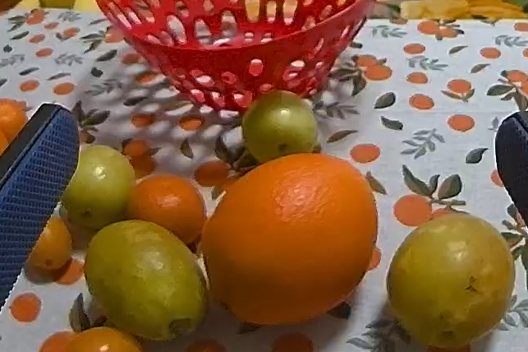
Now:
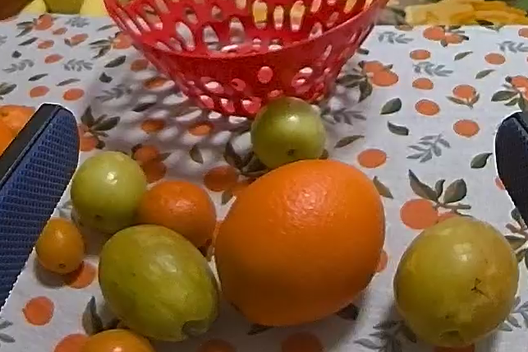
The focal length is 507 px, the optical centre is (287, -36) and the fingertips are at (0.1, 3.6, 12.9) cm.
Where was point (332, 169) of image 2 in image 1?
[324, 164]
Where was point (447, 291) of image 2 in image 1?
[441, 290]
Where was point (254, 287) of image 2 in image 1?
[243, 285]
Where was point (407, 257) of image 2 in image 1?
[400, 255]
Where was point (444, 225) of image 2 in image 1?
[439, 222]
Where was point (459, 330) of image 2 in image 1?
[454, 330]
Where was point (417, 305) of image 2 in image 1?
[411, 304]
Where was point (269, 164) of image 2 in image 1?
[260, 158]
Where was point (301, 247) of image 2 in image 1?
[291, 244]
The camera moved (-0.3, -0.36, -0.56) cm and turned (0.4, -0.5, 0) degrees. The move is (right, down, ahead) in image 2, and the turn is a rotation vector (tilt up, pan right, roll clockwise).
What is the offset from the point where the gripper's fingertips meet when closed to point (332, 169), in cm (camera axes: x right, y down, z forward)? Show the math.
In image 1: (324, 164)
Lens distortion: too large to triangulate
Estimated depth ≈ 23.2 cm
Right of the camera ≈ 2.2 cm
Down from the camera ≈ 10.0 cm
From the fingertips = (right, down, depth) − fingertips = (2.2, 10.0, 23.2) − (0.1, 3.6, 12.9) = (2.1, 6.4, 10.3) cm
Between the fingers? no
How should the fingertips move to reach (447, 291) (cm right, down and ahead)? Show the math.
In image 1: (441, 290)
Lens distortion: too large to triangulate
Estimated depth ≈ 17.7 cm
Right of the camera ≈ 6.9 cm
Down from the camera ≈ 14.1 cm
From the fingertips = (right, down, depth) − fingertips = (6.9, 14.1, 17.7) − (0.1, 3.6, 12.9) = (6.8, 10.5, 4.8) cm
Between the fingers? no
